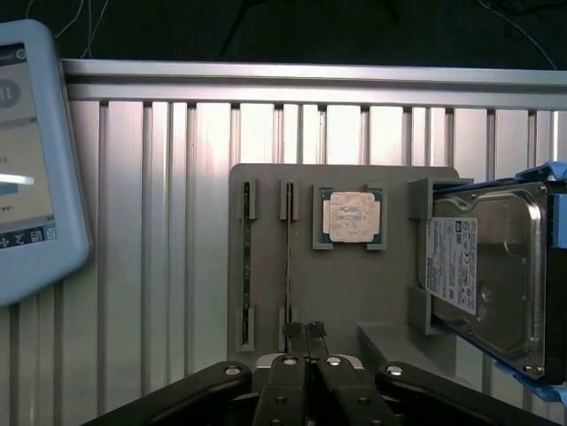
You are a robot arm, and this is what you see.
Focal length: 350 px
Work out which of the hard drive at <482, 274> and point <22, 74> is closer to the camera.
The hard drive at <482, 274> is closer to the camera.
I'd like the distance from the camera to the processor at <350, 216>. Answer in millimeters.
Its depth is about 299 millimeters.
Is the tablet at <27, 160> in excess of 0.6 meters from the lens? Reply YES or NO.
NO.
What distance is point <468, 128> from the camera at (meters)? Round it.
I'd estimate 0.32 meters.
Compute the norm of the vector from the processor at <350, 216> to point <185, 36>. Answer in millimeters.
Just about 1100 millimeters.
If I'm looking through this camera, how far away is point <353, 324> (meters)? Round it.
0.31 meters or so.
